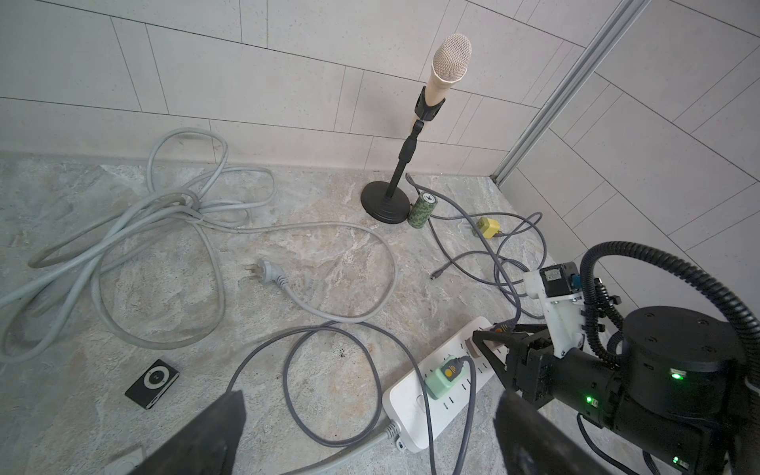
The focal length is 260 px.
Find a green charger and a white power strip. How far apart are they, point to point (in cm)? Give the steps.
Green charger: at (441, 380), depth ≈ 31.5 cm
White power strip: at (402, 398), depth ≈ 33.3 cm
Gap in the image plane ≈ 5.4 cm
Depth gap = 33.3 - 31.5 = 1.8 cm
Distance = √(gap in the image plane² + depth gap²) = √(5.4² + 1.8²) = 5.7 cm
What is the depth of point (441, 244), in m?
0.55
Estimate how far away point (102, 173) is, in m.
0.42
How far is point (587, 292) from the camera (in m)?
0.27
